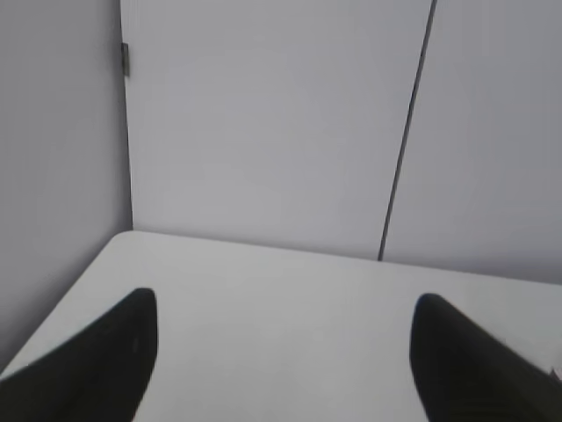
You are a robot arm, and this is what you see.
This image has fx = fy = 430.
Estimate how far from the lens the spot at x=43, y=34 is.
Around 46.1 cm.
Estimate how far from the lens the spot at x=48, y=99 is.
Around 48.7 cm.
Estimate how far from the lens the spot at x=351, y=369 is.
Around 45.6 cm.
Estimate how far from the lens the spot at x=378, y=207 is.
Around 64.1 cm.
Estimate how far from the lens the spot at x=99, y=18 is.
Around 55.0 cm.
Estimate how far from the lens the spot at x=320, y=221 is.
Around 65.8 cm.
